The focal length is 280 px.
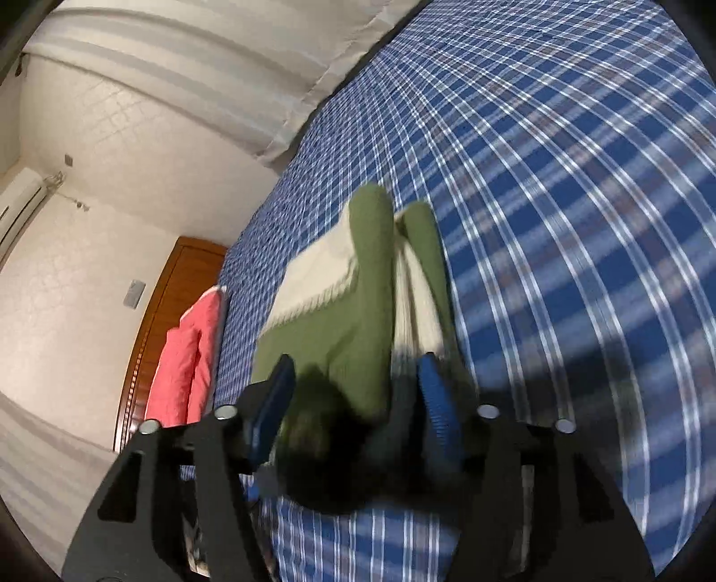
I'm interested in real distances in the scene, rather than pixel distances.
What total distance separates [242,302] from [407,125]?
68.4 centimetres

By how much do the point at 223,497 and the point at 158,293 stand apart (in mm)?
1553

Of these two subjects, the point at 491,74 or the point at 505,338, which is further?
the point at 491,74

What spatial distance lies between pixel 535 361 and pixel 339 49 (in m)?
1.055

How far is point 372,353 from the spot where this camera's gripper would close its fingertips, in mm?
14

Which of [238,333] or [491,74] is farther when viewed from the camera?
[238,333]

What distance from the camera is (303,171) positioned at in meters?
0.795

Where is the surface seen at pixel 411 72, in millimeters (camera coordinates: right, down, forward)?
(100, -421, 417)

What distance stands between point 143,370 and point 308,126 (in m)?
1.312

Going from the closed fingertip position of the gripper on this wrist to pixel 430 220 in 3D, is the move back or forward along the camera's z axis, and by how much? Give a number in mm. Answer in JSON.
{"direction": "forward", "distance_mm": 89}

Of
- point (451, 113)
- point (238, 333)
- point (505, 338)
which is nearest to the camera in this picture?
point (505, 338)

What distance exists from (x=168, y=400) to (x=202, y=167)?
1.046m

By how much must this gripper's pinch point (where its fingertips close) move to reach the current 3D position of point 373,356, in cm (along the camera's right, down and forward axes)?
(0.5, -0.2, 1.1)

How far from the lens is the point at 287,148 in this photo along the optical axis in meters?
1.005

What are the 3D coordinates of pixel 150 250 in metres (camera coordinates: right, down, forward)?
(-1.223, -0.223, 1.281)

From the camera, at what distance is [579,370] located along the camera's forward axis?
10.5cm

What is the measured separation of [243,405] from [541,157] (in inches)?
9.26

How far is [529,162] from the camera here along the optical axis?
169 mm

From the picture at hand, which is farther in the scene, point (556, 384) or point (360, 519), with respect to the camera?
point (360, 519)

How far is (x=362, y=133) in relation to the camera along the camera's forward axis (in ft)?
1.601

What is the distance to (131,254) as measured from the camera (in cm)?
119.5

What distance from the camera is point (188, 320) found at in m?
0.890

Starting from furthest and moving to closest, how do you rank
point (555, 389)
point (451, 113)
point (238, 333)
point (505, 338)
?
point (238, 333) → point (451, 113) → point (505, 338) → point (555, 389)

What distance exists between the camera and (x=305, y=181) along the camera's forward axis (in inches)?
26.65

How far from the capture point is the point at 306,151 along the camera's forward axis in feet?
2.918

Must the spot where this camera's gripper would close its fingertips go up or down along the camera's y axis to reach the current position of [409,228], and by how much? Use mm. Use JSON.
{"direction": "up", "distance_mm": 85}

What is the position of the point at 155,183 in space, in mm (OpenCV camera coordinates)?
(-1093, -566, 1118)
